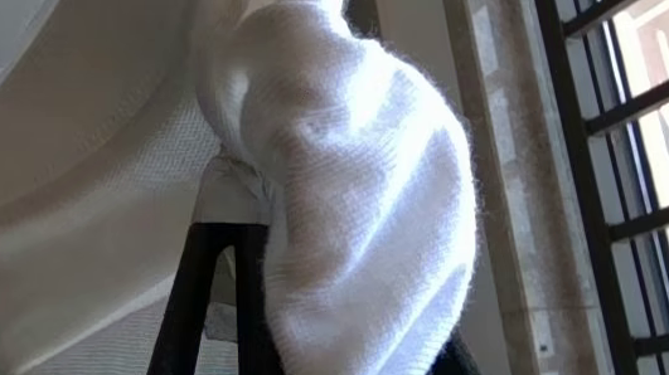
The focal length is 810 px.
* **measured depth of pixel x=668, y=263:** 976 millimeters.
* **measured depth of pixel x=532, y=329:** 970 millimeters.
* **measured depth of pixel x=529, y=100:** 1078 millimeters.
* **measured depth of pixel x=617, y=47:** 1052 millimeters.
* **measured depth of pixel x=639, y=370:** 932 millimeters.
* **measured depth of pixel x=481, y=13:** 1122 millimeters.
